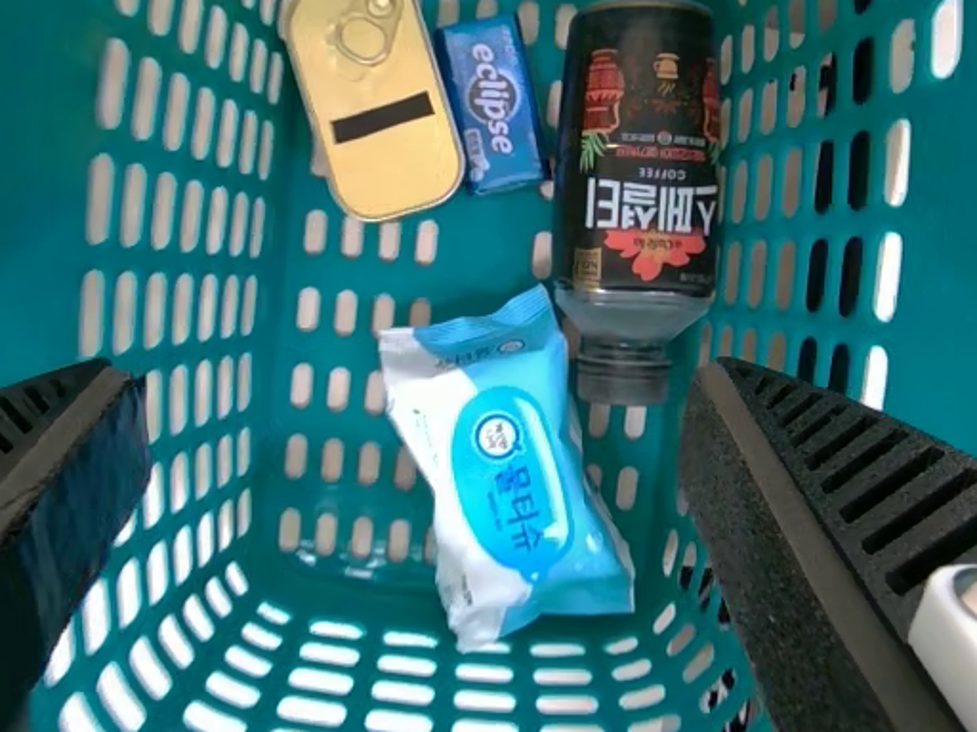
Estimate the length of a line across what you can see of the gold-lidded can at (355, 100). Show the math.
Physical size ≈ 5.5 cm
Endpoints: (310, 115), (437, 74)
Size in pixels = √((437 − 310)² + (115 − 74)²) = 133 px
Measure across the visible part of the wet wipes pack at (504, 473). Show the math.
Physical size ≈ 13.6 cm
Endpoints: (460, 319), (545, 612)
Size in pixels = √((545 − 460)² + (612 − 319)²) = 305 px
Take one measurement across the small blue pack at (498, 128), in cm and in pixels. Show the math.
Physical size ≈ 7.5 cm
Endpoints: (473, 22), (512, 187)
Size in pixels = √((512 − 473)² + (187 − 22)²) = 170 px
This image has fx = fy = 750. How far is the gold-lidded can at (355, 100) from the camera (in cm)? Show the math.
Distance = focal length × physical size / size in pixels = 750 × 5.5 / 133 = 31.0 cm
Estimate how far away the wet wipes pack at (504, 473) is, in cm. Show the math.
Distance = focal length × physical size / size in pixels = 750 × 13.6 / 305 = 33.4 cm
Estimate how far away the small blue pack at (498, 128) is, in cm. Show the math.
Distance = focal length × physical size / size in pixels = 750 × 7.5 / 170 = 33.1 cm
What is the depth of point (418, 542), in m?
0.367
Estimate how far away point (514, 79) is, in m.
0.330
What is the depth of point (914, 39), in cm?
21.0
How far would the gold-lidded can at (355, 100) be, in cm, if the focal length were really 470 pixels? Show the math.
Distance = focal length × physical size / size in pixels = 470 × 5.5 / 133 = 19.4 cm
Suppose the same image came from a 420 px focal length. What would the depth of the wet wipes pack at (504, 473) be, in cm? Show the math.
Distance = focal length × physical size / size in pixels = 420 × 13.6 / 305 = 18.7 cm
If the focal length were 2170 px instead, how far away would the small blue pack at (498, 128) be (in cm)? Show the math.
Distance = focal length × physical size / size in pixels = 2170 × 7.5 / 170 = 95.7 cm
